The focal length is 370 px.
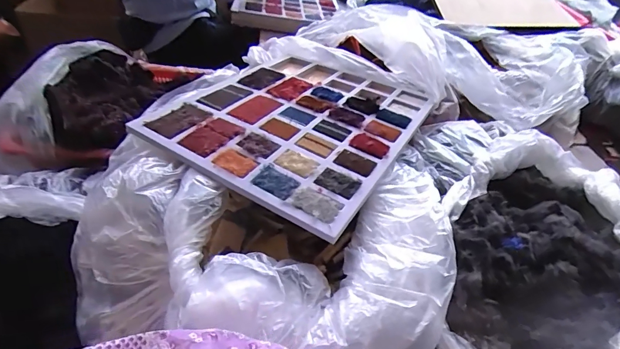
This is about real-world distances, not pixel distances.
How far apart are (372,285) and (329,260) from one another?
106mm

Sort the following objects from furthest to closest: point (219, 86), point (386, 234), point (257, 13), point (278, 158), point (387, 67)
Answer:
1. point (257, 13)
2. point (387, 67)
3. point (219, 86)
4. point (278, 158)
5. point (386, 234)

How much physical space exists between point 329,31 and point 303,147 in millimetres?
638

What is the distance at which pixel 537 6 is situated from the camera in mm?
1353

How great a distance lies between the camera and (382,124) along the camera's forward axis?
0.63 metres

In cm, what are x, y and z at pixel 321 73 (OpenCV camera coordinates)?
(2.5, -22.2, 81.3)

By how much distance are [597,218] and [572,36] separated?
29.27 inches

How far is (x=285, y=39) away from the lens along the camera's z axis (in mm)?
914

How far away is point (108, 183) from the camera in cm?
48.8

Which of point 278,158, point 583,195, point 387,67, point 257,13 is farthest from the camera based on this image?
point 257,13

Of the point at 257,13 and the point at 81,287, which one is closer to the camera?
the point at 81,287

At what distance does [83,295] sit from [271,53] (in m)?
0.66

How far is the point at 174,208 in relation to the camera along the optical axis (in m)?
0.45

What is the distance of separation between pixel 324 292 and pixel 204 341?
0.19 m

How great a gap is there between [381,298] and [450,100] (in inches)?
22.29

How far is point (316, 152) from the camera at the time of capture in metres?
0.55

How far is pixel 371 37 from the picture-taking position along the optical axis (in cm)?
84.6

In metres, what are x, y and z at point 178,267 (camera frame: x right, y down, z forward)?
(-0.146, 0.102, 0.409)

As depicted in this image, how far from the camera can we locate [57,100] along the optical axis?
746 millimetres

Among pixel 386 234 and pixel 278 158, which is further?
pixel 278 158

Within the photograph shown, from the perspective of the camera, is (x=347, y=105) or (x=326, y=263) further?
(x=347, y=105)

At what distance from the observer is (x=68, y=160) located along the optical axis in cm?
71.3

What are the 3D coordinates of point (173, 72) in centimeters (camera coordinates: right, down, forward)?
(-37.2, -27.7, 100.6)
